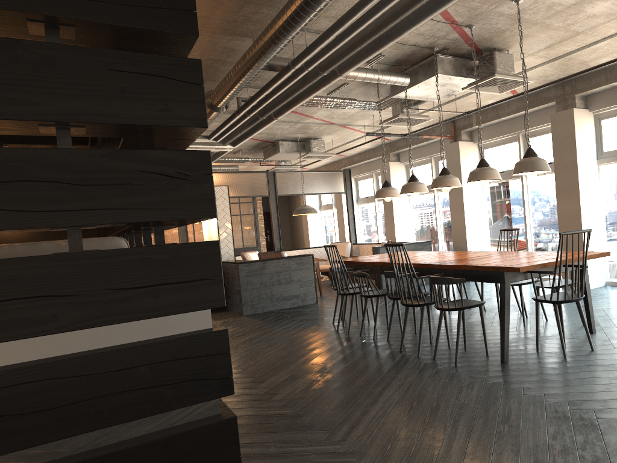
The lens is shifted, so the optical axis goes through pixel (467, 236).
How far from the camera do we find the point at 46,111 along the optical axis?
1.82 metres

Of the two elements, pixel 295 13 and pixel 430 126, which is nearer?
pixel 295 13

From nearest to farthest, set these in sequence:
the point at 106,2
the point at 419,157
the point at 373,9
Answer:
the point at 106,2 < the point at 373,9 < the point at 419,157

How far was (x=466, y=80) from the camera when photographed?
238 inches

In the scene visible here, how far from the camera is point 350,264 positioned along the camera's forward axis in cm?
642

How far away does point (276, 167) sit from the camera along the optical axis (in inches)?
460

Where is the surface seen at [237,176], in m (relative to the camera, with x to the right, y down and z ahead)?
(-5.33, -1.38, 11.58)

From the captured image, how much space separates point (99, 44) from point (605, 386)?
10.9 ft

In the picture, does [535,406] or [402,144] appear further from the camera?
[402,144]

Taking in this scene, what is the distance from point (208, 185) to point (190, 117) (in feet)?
0.95

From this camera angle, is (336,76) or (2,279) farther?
(336,76)

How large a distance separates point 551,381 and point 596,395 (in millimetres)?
413

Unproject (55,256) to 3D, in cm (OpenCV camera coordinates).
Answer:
(-150, 7, 183)

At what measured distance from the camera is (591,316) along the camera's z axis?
188 inches

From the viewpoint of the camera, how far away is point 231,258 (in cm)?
866

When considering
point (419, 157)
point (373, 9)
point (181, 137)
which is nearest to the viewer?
point (181, 137)

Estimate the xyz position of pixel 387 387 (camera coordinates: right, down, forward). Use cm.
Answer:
(-59, 112, 372)

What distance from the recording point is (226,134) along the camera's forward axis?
7.32 m

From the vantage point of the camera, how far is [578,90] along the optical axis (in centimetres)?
732

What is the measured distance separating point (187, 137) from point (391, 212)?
9.57 metres

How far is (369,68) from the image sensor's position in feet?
19.8

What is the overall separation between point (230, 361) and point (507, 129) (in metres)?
7.42

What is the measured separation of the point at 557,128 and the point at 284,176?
7477 millimetres
